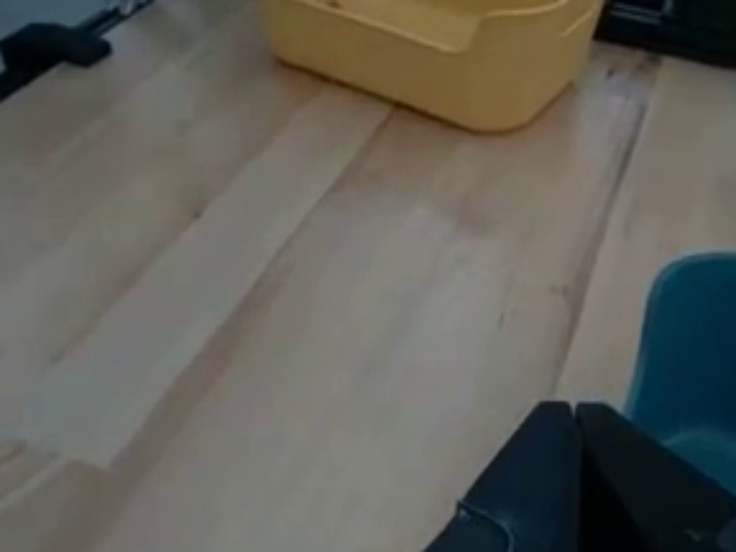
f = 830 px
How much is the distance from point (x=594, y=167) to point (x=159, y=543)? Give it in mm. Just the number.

287

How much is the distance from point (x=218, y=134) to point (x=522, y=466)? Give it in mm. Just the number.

400

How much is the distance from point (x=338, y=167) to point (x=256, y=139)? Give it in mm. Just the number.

51

